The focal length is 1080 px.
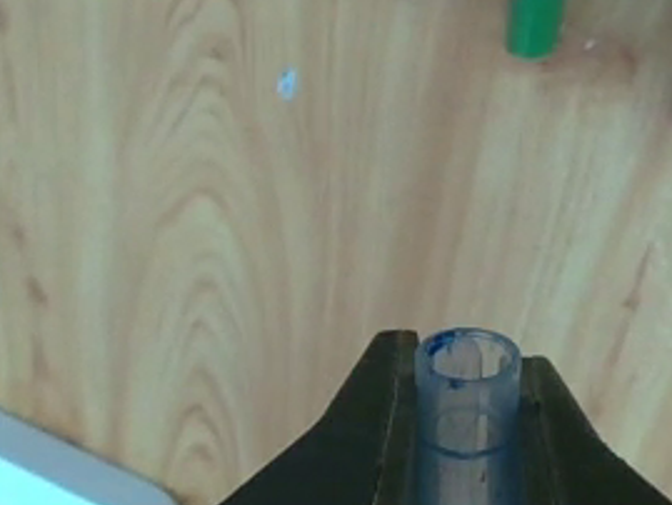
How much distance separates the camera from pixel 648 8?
236 millimetres

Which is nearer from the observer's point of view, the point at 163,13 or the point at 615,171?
the point at 615,171

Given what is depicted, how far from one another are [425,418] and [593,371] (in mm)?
185

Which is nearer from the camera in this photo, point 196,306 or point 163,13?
point 163,13

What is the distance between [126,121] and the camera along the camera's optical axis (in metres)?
0.324

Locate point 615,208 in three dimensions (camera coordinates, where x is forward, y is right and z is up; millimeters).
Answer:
(264, 70, 11)

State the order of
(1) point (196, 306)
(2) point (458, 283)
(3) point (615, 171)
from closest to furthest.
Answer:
(3) point (615, 171) < (2) point (458, 283) < (1) point (196, 306)

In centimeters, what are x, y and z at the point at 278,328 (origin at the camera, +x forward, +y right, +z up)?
(33.6, -1.7, -2.3)

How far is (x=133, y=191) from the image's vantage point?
33.6 cm

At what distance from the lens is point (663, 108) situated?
0.806 feet

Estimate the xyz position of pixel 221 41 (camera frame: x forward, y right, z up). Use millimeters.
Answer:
(294, -30, 57)

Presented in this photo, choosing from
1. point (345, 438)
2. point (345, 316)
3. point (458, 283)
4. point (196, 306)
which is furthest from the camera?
point (196, 306)

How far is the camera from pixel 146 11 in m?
0.301

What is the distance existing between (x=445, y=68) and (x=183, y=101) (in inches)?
3.23

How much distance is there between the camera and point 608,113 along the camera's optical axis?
25.3 cm

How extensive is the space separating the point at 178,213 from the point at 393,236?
7.1cm

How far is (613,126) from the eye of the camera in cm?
25.4

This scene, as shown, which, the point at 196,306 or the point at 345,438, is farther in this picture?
the point at 196,306

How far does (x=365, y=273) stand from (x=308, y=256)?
0.018m

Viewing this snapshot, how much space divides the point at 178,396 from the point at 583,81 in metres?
0.186

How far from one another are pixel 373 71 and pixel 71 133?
10.7cm

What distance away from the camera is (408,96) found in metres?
0.276

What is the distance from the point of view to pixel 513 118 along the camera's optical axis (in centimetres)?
26.5
